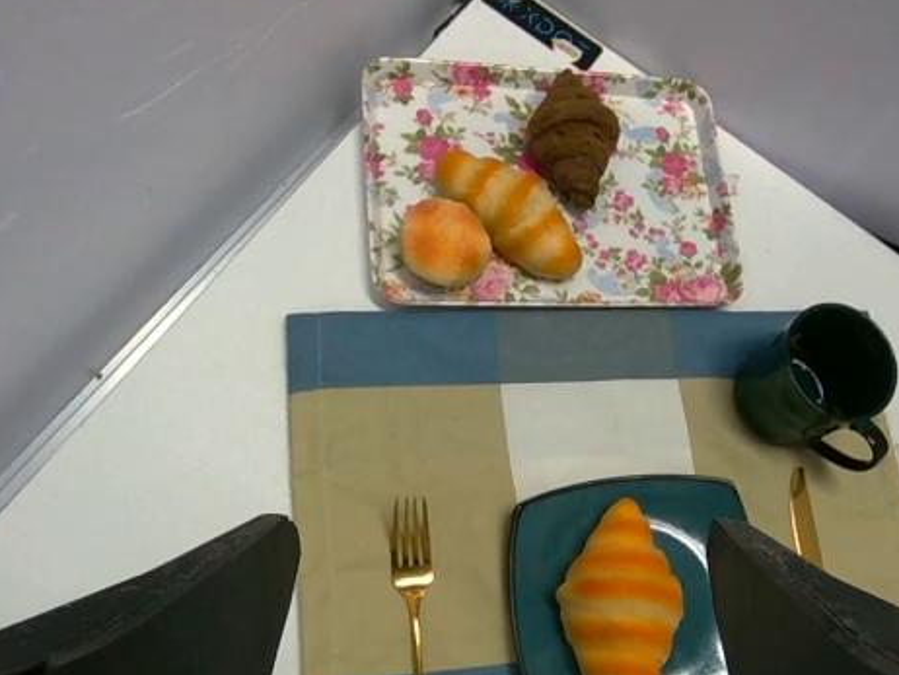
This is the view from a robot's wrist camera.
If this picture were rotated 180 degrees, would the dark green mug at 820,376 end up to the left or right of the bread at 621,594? left
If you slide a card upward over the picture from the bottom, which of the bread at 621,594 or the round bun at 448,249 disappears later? the round bun
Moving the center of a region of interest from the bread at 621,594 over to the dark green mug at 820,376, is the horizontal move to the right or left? right
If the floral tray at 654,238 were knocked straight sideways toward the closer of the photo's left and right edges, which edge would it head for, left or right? right
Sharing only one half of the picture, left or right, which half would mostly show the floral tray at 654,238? right
